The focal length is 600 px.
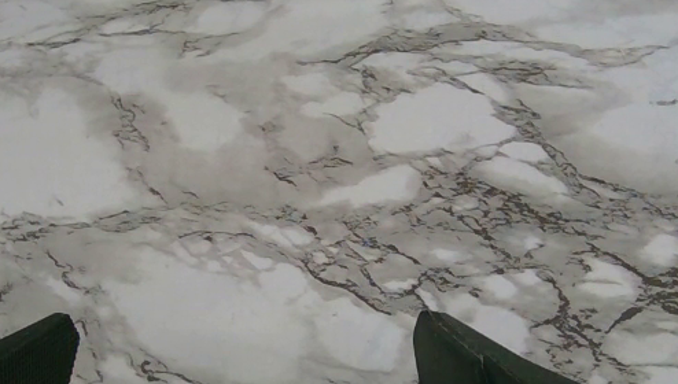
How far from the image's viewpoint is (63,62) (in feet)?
0.988

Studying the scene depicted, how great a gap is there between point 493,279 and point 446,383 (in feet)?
0.309

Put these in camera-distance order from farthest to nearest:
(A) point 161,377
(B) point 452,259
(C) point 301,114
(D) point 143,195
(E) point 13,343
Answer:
(C) point 301,114 > (D) point 143,195 > (B) point 452,259 > (A) point 161,377 > (E) point 13,343

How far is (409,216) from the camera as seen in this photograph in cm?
23.3

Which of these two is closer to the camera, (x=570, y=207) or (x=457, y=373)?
(x=457, y=373)

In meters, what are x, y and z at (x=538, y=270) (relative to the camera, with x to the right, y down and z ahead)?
(0.070, 0.028, 0.216)

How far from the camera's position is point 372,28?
0.301 m

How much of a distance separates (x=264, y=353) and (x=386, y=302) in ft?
0.153

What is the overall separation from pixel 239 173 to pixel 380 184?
0.059 m

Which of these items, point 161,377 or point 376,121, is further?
point 376,121

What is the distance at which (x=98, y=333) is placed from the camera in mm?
208

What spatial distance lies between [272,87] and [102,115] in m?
0.082

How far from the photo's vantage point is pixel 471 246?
224 millimetres

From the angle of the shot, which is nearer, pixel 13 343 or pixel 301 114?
pixel 13 343

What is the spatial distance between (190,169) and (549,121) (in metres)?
0.151

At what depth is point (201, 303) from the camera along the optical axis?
21.4cm

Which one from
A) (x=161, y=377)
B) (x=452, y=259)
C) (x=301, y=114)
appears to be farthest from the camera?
(x=301, y=114)

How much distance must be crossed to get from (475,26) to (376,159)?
0.092 m

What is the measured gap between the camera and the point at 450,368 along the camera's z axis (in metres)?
0.124

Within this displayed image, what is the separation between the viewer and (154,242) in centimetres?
23.1

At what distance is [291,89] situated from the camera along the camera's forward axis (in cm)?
27.9

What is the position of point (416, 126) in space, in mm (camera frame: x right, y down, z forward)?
(32, -27, 260)

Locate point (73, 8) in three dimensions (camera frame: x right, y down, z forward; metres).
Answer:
(-0.149, -0.103, 0.329)
